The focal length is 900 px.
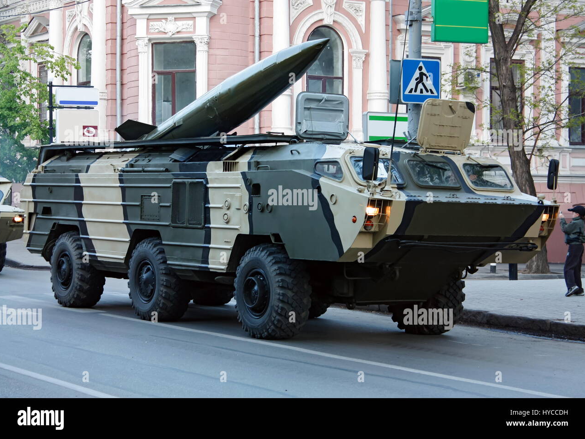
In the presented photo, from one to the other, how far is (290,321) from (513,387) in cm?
286

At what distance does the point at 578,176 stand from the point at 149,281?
20314mm

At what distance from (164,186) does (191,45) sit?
14912mm

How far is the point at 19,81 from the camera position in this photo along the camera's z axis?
28.4 m

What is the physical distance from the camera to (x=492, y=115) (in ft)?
75.4

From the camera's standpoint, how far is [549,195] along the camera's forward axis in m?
28.2

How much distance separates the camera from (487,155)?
28.0 metres

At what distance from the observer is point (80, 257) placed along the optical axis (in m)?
13.2

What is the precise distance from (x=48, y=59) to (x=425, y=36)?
1229cm

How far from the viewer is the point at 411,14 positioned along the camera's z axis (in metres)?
13.5

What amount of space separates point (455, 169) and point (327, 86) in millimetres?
16751

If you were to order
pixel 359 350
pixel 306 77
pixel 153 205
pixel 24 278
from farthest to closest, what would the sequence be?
1. pixel 306 77
2. pixel 24 278
3. pixel 153 205
4. pixel 359 350

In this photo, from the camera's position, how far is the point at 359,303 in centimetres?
1030

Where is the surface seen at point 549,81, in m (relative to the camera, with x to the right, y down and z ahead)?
(7.83, -4.21, 27.47)

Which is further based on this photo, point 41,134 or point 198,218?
point 41,134

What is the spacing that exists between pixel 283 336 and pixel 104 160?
4.74 metres

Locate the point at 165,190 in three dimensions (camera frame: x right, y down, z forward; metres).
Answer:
(-1.64, -0.38, 11.65)

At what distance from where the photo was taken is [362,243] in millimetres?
9250

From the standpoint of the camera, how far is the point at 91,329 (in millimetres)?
11087

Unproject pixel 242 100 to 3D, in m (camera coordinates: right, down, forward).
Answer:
(-0.68, -1.60, 12.19)

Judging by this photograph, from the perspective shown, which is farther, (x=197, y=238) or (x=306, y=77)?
(x=306, y=77)

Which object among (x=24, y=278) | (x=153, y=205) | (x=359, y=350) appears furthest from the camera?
(x=24, y=278)

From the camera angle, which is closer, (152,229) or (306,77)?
(152,229)
